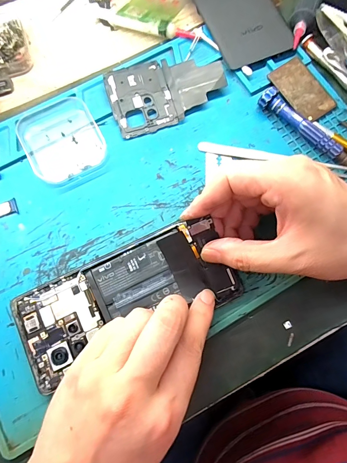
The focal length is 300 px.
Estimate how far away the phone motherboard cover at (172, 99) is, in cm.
27.1
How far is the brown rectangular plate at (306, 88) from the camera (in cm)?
27.4
